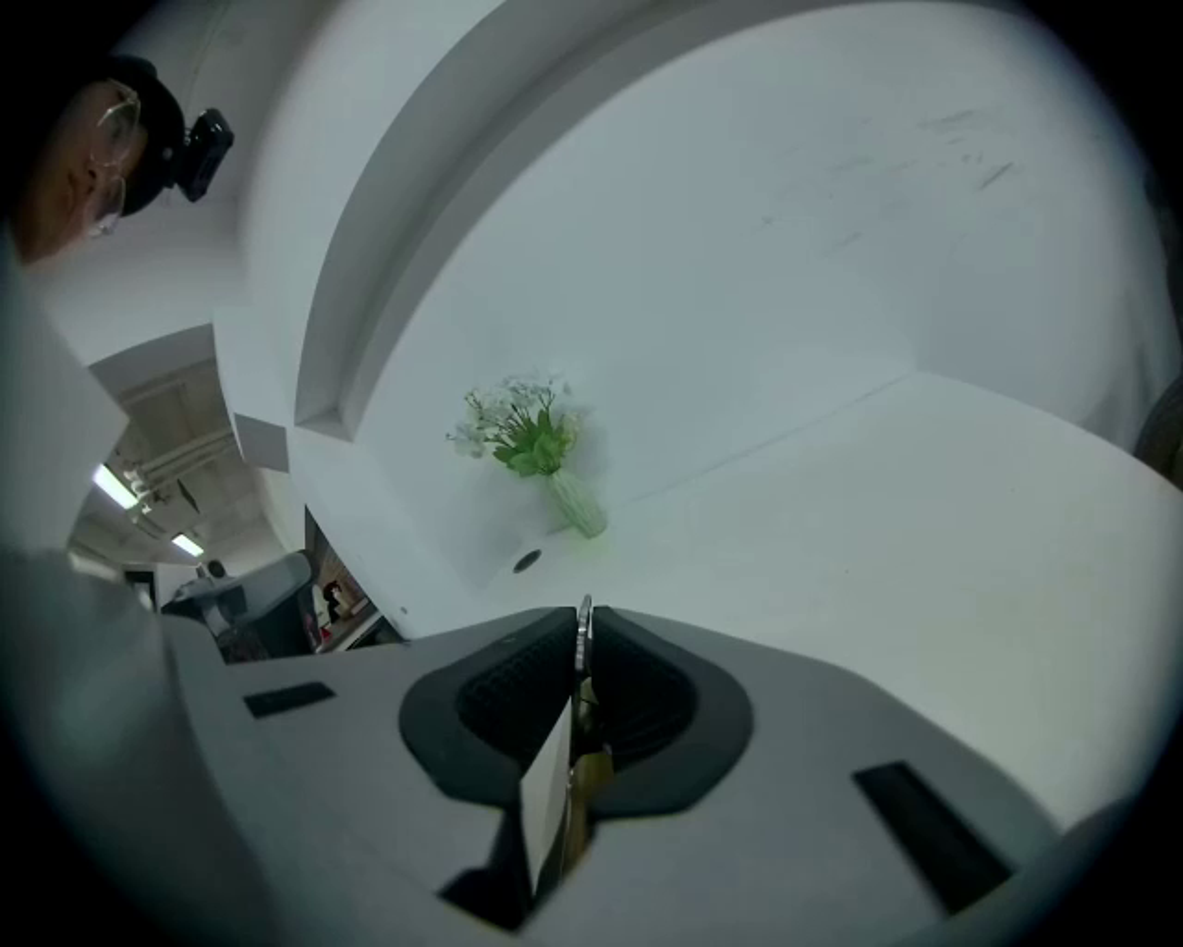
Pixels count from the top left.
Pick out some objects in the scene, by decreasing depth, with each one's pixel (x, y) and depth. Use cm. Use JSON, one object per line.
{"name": "green vase", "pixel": [575, 500], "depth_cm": 44.4}
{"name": "white flower bouquet", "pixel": [522, 422], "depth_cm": 36.8}

